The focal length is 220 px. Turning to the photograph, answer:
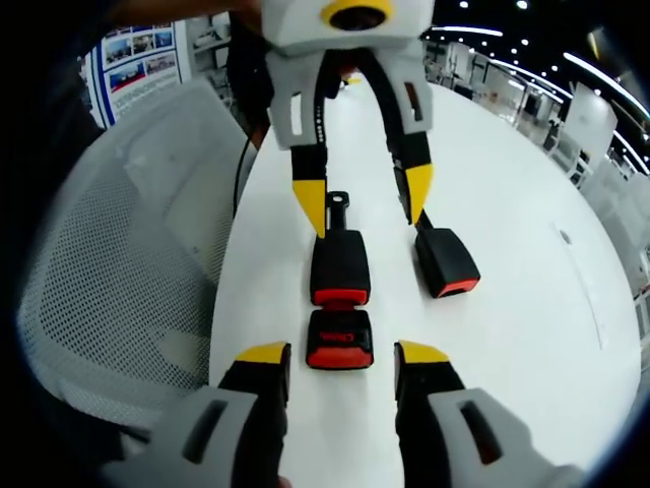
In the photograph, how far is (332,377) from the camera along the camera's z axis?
14.9cm

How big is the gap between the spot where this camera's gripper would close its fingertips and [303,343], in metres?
0.05

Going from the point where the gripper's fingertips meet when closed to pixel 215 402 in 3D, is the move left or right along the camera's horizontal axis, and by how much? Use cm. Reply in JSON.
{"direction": "left", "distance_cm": 4.2}

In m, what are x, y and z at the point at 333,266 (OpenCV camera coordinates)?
(0.001, 0.014, 0.174)

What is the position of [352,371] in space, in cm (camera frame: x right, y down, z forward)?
(1.7, 9.8, 15.2)

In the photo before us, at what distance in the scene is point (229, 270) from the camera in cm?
20.7

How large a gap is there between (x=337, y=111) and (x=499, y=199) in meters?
0.46

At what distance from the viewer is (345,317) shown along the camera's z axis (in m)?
0.15

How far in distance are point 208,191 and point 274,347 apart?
236 millimetres

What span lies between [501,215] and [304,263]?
12.43 inches

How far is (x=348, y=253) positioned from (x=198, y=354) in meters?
0.18

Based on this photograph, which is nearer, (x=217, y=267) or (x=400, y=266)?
(x=400, y=266)

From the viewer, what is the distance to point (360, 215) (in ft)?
0.83

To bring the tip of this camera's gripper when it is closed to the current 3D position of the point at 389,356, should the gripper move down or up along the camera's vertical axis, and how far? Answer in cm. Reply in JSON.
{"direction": "down", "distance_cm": 2.7}

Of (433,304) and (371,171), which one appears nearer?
(433,304)

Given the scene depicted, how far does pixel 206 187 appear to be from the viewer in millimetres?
241

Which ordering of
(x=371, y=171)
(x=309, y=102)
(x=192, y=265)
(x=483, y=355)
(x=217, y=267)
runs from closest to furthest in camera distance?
(x=309, y=102) < (x=483, y=355) < (x=192, y=265) < (x=217, y=267) < (x=371, y=171)

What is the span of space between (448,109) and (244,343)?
0.99 meters

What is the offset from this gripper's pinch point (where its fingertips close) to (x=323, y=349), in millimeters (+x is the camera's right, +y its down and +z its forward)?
(-10, 6, 11)

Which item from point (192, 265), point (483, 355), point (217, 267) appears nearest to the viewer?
point (483, 355)

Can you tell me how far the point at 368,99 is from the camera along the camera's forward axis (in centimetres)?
60.9

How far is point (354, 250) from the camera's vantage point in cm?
18.6

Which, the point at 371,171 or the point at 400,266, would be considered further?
the point at 371,171

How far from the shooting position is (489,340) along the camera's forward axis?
15.9 centimetres

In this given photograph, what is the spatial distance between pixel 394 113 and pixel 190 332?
246 millimetres

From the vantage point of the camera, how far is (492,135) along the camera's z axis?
523mm

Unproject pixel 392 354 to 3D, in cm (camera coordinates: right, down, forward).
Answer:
(5.1, 8.8, 16.0)
